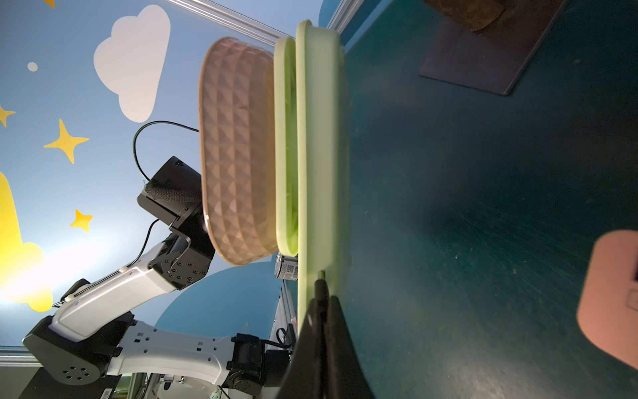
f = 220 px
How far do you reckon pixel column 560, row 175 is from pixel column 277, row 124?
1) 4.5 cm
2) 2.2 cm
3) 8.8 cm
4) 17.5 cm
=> 4)
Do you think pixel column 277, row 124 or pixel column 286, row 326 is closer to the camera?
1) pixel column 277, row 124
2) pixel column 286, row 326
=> 1)
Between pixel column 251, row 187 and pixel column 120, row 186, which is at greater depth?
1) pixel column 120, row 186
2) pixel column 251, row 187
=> 1)
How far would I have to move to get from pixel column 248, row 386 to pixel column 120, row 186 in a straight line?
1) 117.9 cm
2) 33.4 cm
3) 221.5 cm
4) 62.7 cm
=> 4)
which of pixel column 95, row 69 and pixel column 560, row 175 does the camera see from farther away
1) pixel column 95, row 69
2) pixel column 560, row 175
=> 1)
